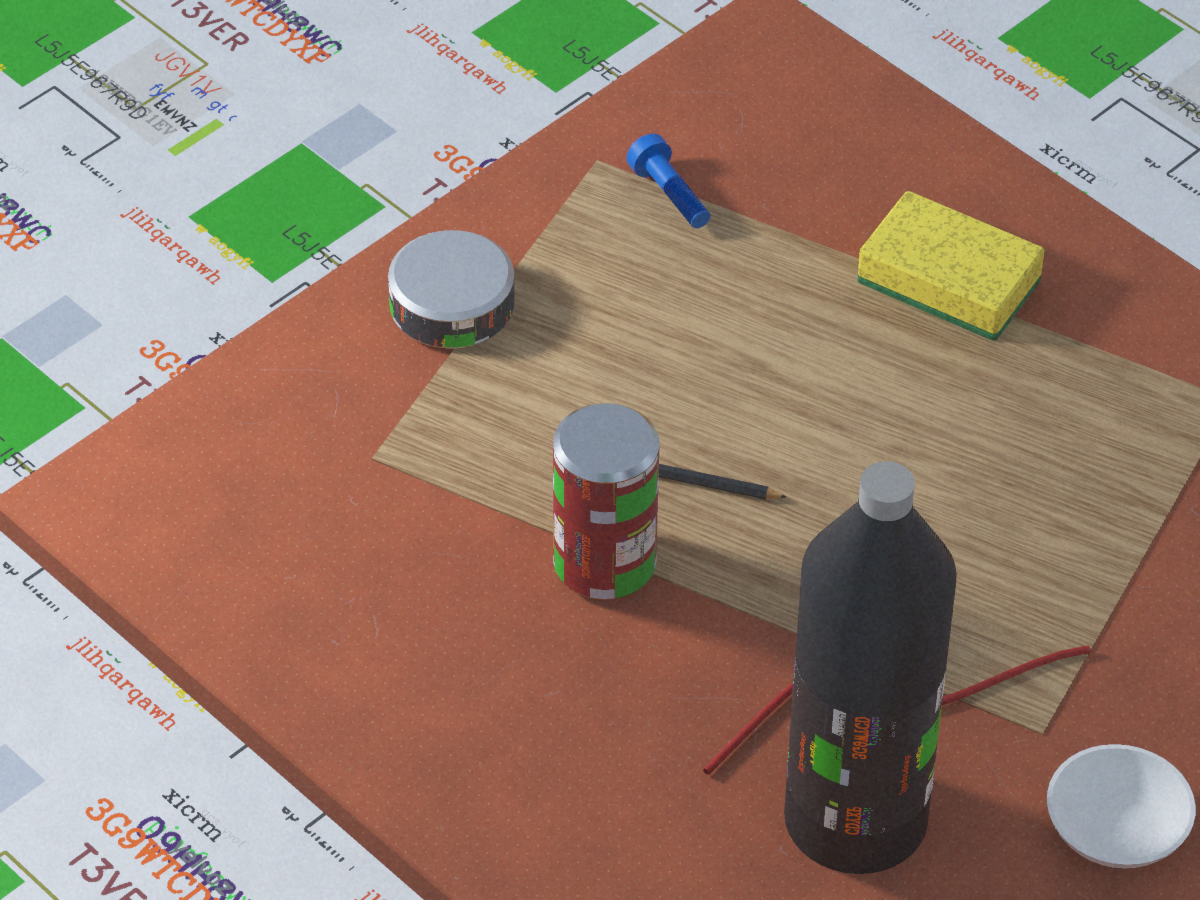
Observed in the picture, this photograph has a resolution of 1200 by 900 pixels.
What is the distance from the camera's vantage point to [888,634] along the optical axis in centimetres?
220.1

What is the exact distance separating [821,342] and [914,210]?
119mm

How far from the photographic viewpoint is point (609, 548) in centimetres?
246.8

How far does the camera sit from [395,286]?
2645 mm

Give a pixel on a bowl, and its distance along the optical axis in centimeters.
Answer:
(1120, 805), 240.4 centimeters

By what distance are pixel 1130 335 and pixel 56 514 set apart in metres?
0.731

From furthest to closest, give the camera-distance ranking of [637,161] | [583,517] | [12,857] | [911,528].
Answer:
1. [12,857]
2. [637,161]
3. [583,517]
4. [911,528]

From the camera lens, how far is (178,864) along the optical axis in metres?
3.448

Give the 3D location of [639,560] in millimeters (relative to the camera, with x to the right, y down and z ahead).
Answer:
(25, 70, 2489)

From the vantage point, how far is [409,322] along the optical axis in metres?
2.644

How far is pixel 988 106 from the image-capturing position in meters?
4.087

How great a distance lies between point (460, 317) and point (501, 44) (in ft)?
5.095

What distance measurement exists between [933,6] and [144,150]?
33.54 inches

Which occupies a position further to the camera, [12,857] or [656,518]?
[12,857]

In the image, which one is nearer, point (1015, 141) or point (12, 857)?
point (12, 857)

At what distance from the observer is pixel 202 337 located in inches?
152.11

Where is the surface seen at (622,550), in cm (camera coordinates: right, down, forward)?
(1.4, 6.3, 247.2)

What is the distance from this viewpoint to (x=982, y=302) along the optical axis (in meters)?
2.642
